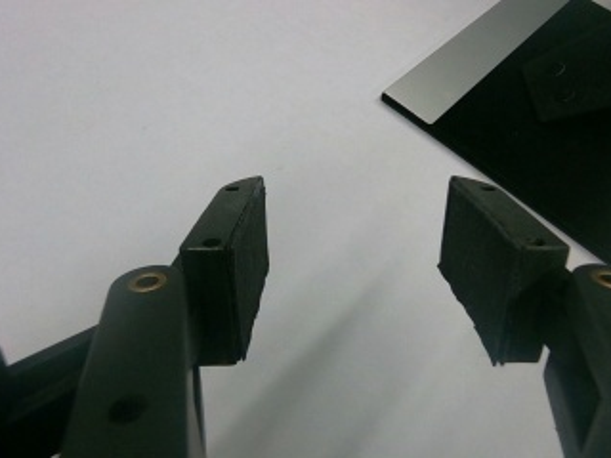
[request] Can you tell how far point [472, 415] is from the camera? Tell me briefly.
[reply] Along the camera's viewing axis, point [472, 415] is 13.3 centimetres out.
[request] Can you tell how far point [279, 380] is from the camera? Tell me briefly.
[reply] Along the camera's viewing axis, point [279, 380] is 13.7 centimetres out.
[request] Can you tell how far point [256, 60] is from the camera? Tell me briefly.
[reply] Along the camera's viewing axis, point [256, 60] is 21.0 centimetres out.
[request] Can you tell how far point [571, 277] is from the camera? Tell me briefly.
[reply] Along the camera's viewing axis, point [571, 277] is 7.3 centimetres out.
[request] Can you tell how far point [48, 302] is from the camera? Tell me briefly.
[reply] Along the camera's viewing axis, point [48, 302] is 14.7 centimetres out.
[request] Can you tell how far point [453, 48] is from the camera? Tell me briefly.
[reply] Along the camera's viewing axis, point [453, 48] is 22.1 centimetres out.
